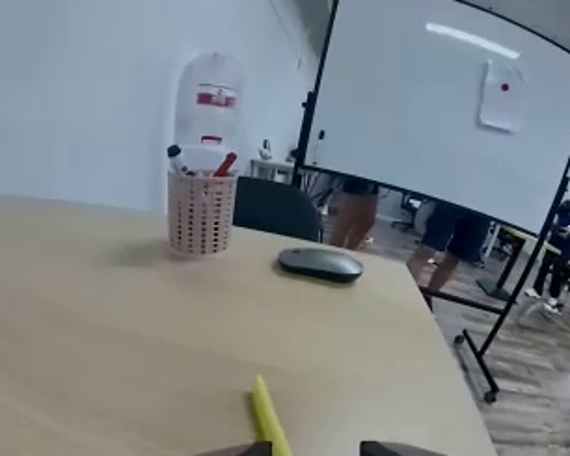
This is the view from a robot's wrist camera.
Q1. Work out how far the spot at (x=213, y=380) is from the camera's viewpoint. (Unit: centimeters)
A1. ~15.7 centimeters

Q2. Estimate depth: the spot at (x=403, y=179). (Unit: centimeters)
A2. ~115.7 centimeters

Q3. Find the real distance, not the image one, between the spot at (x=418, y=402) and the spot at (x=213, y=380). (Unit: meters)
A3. ~0.144 meters

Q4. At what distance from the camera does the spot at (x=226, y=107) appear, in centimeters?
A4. ~141.6 centimeters

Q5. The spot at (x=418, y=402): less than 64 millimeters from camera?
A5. no

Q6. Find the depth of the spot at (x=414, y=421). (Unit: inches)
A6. ~5.5 inches

